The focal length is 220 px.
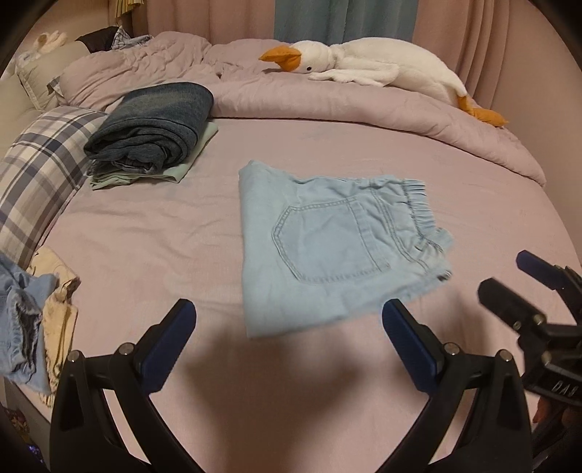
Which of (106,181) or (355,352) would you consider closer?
(355,352)

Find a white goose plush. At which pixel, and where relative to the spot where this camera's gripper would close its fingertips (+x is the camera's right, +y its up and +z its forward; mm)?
(364, 61), offset (216, 554, 352)

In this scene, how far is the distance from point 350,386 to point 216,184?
300mm

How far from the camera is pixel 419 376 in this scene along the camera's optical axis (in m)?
0.063

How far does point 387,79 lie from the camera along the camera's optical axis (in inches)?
18.34

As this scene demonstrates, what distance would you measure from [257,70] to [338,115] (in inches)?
13.51

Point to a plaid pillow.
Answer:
(35, 175)

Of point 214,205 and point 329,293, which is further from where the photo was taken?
point 214,205

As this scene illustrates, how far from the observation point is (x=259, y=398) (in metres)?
0.156

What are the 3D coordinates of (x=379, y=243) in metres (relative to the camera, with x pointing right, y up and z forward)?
(0.095, -0.006, 0.229)

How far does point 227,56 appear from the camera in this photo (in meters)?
0.635

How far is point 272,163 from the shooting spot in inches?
13.18

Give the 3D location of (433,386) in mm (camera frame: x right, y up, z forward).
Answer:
(50, -52, 53)

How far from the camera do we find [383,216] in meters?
0.242

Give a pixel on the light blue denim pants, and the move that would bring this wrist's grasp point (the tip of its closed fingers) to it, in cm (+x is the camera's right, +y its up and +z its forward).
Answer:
[327, 246], offset (3.8, 2.5, 10.1)

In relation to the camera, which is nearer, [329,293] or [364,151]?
[329,293]

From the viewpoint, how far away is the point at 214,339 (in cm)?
18.5

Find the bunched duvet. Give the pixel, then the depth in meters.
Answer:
(364, 105), 0.408 meters

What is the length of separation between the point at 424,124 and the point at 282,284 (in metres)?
0.497

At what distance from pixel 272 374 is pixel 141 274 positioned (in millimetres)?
181

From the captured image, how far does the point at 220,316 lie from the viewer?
198mm
